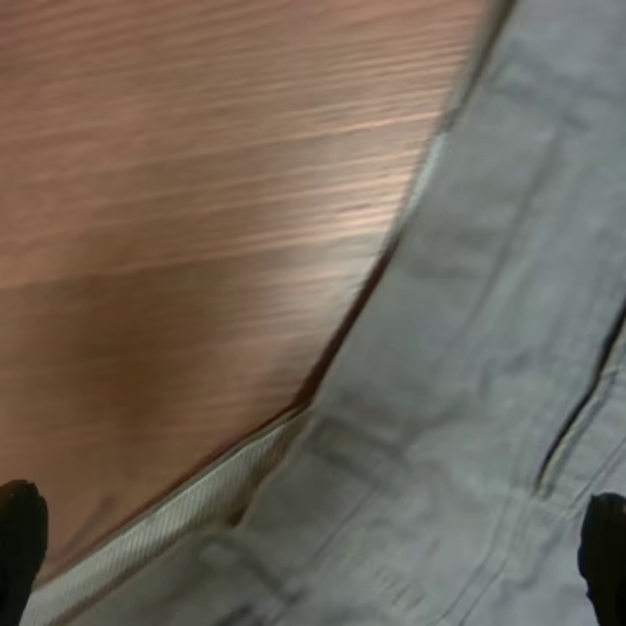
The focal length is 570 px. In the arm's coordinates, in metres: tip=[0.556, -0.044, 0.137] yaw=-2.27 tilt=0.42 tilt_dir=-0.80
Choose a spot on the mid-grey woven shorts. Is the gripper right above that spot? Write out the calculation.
Mid-grey woven shorts: at (611, 338)
Going straight down, the gripper lands at: (300, 382)
Offset right in the image ≈ 0.131 m
Offset up in the image ≈ 0.019 m
Image right, in the arm's axes = (cos(yaw), sin(yaw)) = (cos(-2.27), sin(-2.27)) = (-0.644, -0.765)
Image up, in the arm's axes = (-sin(yaw), cos(yaw)) = (0.765, -0.644)
Move = offset right × image right + offset up × image up = 0.131 × (-0.644, -0.765) + 0.019 × (0.765, -0.644) = (-0.070, -0.112) m
New position = tip + move = (0.556, -0.044) + (-0.070, -0.112) = (0.486, -0.156) m
Length of the move = √((-0.070)² + (-0.112)²) = 0.132 m
Lined up (within 0.02 m)? 0.132 ≥ 0.02, so no
